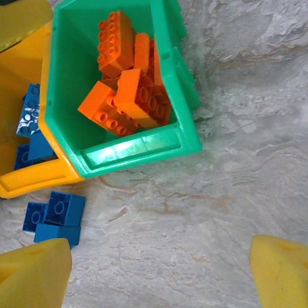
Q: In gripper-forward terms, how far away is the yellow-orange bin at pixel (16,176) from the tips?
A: 16.4 centimetres.
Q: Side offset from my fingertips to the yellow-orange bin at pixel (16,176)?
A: 15.3 centimetres to the left.
